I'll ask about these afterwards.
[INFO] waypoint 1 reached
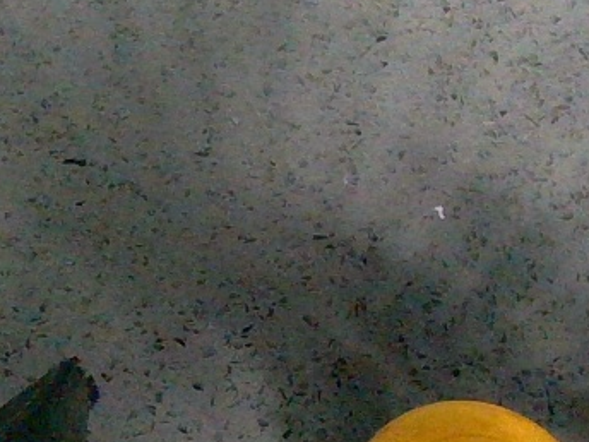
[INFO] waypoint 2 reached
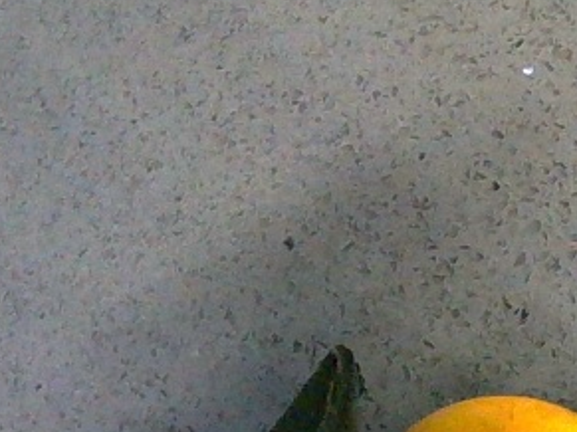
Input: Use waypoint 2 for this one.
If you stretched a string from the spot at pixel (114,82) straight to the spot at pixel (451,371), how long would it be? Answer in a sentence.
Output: The spot at pixel (114,82) and the spot at pixel (451,371) sit about 17.3 cm from each other.
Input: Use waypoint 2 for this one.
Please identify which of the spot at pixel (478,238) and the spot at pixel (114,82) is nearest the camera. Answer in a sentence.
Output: Of the spot at pixel (478,238) and the spot at pixel (114,82), the camera is closer to the spot at pixel (478,238).
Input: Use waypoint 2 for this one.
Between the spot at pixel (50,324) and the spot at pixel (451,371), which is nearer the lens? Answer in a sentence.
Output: Looking at the spot at pixel (451,371) and the spot at pixel (50,324), what sits nearer the lens is the spot at pixel (451,371).
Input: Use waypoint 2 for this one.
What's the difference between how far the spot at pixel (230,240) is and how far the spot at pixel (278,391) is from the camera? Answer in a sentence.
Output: The range offset of the spot at pixel (230,240) beyond the spot at pixel (278,391) is 3.0 cm.
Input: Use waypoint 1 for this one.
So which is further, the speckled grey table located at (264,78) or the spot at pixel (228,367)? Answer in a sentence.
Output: In terms of distance to the camera, between the speckled grey table located at (264,78) and the spot at pixel (228,367) the larger belongs to the speckled grey table located at (264,78).
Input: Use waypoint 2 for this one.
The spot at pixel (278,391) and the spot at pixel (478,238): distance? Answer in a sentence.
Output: The distance of the spot at pixel (278,391) from the spot at pixel (478,238) is about 6.1 cm.
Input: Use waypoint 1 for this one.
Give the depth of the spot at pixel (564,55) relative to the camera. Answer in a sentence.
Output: The spot at pixel (564,55) lies at roughly 21.0 cm from the camera.
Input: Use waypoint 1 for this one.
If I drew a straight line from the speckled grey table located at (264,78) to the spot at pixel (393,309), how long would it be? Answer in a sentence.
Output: The distance separating the speckled grey table located at (264,78) and the spot at pixel (393,309) is roughly 8.0 cm.
